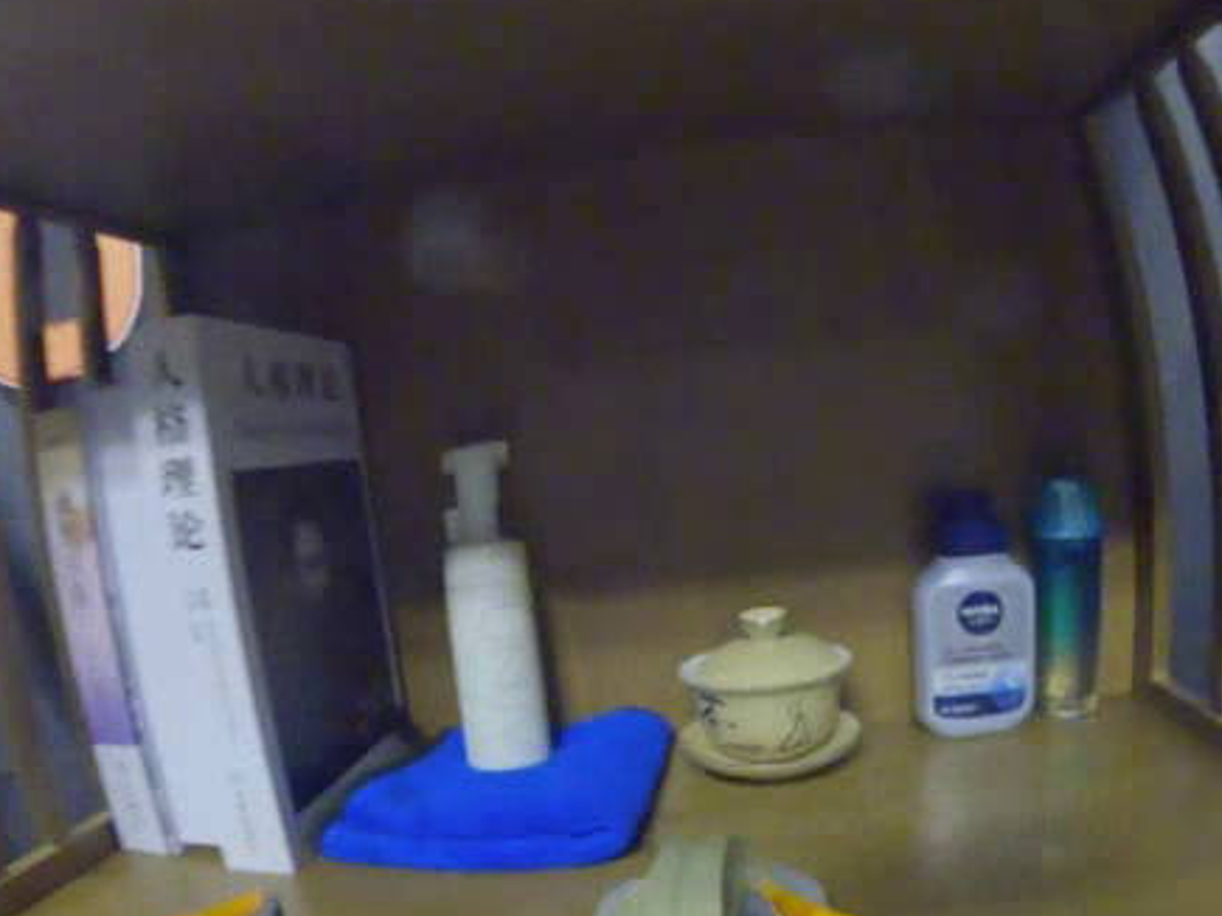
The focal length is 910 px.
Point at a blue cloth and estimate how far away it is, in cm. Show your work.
Position in the image: (448, 819)
Edges: (332, 824), (658, 779)
Apparent size = √((658 − 332)² + (824 − 779)²) = 329 px
Actual size ≈ 14.5 cm
Distance = focal length × actual size ÷ apparent size = 910 × 14.5 ÷ 329 = 40.1 cm
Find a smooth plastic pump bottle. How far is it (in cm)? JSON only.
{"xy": [484, 566], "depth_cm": 44.9}
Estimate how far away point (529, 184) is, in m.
0.46
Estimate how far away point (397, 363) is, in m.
0.49
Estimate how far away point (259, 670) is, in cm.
36.7
